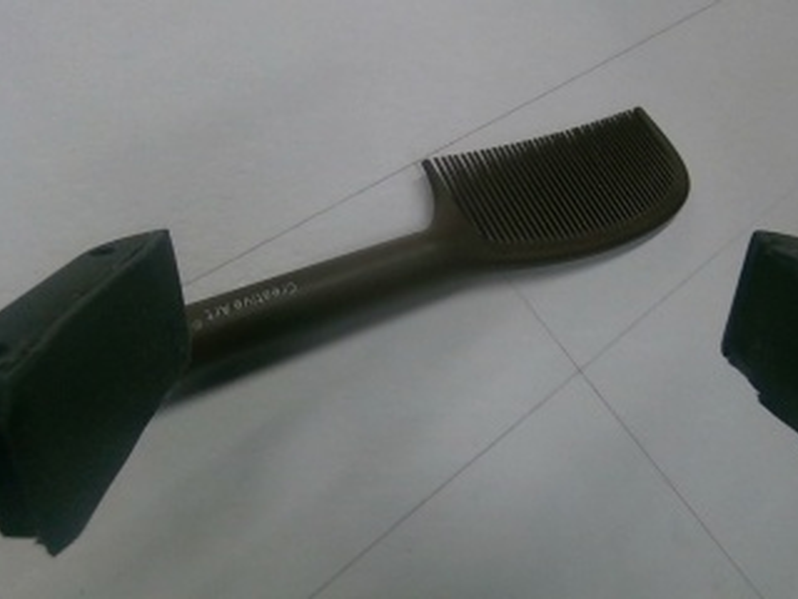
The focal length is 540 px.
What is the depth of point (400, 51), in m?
0.213
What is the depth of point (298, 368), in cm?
16.1
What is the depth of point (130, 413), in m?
0.074
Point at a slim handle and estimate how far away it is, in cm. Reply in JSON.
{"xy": [275, 308], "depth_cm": 14.9}
